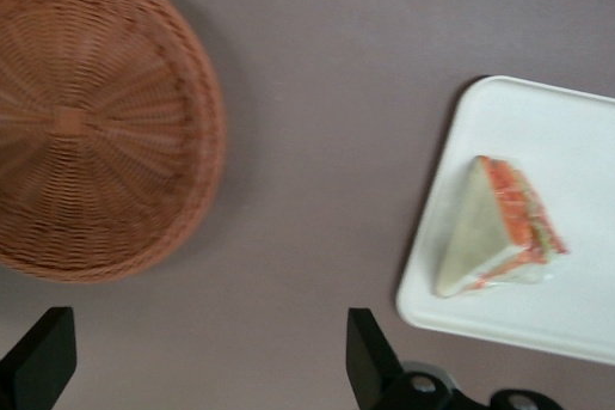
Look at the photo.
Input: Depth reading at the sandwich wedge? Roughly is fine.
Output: 375 mm
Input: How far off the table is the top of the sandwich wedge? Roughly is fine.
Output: 105 mm
